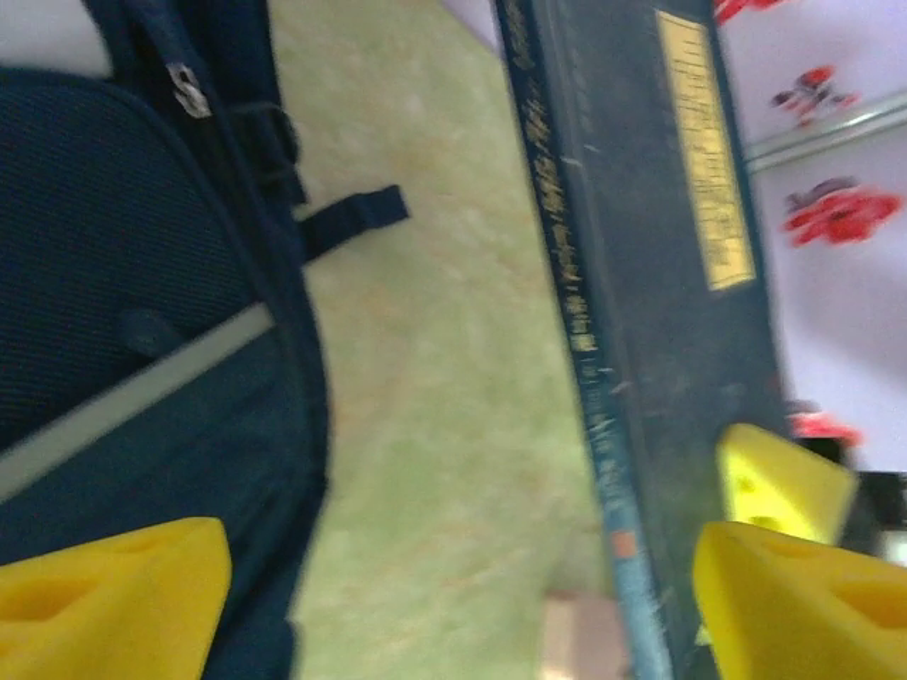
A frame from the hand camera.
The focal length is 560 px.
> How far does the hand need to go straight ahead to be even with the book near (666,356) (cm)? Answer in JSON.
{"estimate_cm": 5.6}
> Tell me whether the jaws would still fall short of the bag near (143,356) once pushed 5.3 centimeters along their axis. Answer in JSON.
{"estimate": true}
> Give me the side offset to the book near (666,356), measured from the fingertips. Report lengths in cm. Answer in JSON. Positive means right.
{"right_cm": 5.3}
